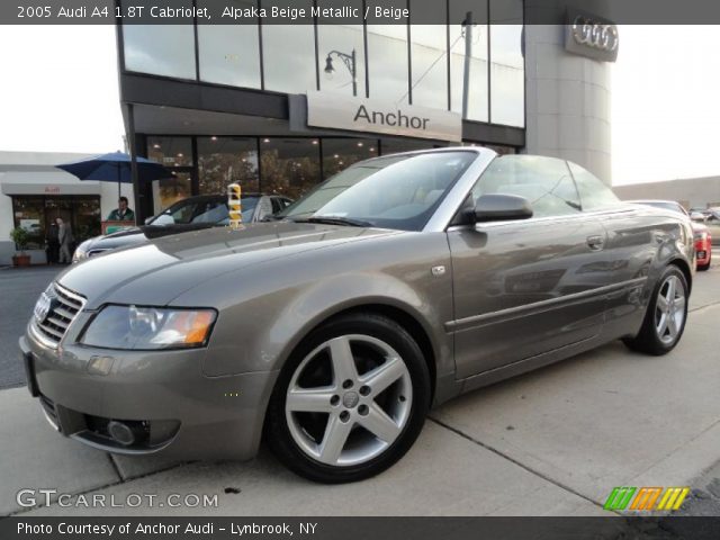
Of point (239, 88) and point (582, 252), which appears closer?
point (582, 252)

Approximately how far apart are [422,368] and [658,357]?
2601 mm

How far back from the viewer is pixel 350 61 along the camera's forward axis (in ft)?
44.1

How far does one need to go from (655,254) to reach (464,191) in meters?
1.94

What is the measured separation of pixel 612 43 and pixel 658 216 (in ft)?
58.7

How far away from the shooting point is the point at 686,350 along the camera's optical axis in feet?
14.0

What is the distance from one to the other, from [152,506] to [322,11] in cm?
1300

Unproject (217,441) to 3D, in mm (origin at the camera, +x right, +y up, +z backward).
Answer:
(-543, -655, -2027)

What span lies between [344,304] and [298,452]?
0.63 m

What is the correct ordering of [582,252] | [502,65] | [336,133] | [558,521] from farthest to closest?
1. [502,65]
2. [336,133]
3. [582,252]
4. [558,521]

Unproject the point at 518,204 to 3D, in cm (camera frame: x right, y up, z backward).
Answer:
(80, 33, -269)

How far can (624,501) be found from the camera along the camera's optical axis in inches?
85.0

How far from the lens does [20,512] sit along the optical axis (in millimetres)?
2121

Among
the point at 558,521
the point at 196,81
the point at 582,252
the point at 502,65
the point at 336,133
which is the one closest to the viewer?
the point at 558,521

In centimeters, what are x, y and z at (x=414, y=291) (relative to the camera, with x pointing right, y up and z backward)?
(25, -10, -243)

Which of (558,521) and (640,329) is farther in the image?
(640,329)

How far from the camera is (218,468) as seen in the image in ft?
7.90

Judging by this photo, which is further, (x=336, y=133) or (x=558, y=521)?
(x=336, y=133)

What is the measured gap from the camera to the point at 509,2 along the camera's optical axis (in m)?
17.0

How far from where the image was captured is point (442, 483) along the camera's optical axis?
2303 millimetres

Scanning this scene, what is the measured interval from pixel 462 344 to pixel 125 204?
9.43 m

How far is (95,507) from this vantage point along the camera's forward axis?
2.13m

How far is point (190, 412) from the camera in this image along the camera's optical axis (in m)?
1.95
